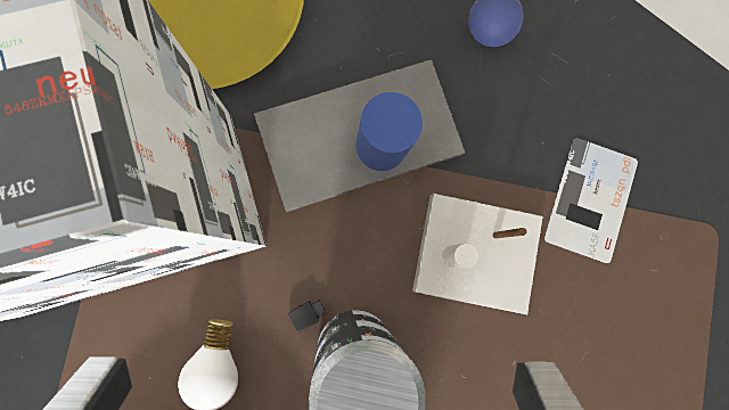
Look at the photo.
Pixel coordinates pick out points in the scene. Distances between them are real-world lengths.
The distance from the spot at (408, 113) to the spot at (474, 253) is 10.0 cm.
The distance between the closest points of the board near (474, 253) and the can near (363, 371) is 3.2 cm.
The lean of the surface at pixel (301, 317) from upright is 89 deg.
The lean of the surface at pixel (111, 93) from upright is 0 deg.
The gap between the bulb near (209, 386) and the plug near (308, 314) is 3.7 cm.
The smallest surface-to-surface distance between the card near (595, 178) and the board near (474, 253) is 0.9 cm.
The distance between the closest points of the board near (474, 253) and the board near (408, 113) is 2.2 cm.
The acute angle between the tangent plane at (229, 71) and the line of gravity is 65 deg.
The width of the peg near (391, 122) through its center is 3.8 cm.
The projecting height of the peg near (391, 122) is 6.2 cm.
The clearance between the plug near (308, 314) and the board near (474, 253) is 6.5 cm.
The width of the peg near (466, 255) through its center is 1.6 cm.
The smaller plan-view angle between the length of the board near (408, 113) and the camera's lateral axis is 19 deg.
